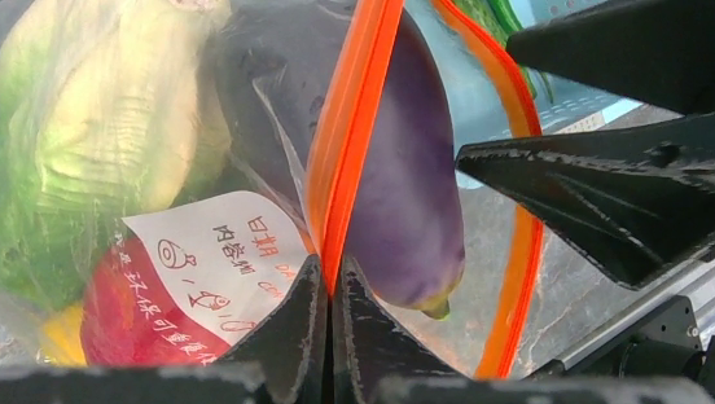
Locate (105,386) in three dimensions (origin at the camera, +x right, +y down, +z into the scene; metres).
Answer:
(-0.015, 0.011, 0.033)

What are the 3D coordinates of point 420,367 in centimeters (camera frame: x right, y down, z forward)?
(0.9, 2.4, 8.0)

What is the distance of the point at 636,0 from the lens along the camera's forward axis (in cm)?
20.4

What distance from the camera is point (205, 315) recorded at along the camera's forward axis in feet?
0.647

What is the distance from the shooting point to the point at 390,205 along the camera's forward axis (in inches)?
7.65

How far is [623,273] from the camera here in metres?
0.201

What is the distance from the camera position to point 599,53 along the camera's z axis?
8.89 inches

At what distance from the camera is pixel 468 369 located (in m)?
0.441

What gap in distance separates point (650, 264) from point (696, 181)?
1.81 inches

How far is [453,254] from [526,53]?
94 mm

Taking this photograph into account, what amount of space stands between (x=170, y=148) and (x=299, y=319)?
0.502 ft

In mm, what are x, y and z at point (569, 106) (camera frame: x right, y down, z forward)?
(170, -77, 456)

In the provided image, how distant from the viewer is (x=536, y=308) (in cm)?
47.7

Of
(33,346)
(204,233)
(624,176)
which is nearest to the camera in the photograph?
(624,176)

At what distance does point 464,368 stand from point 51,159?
335 mm

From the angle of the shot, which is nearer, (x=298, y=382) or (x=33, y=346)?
(x=298, y=382)

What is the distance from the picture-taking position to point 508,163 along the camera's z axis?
198 millimetres

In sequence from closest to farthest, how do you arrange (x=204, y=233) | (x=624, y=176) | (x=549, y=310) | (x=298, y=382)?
(x=298, y=382), (x=624, y=176), (x=204, y=233), (x=549, y=310)

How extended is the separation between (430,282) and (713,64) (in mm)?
132

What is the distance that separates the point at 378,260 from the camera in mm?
204

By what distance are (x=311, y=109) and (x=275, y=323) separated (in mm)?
98

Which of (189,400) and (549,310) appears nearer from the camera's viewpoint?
(189,400)
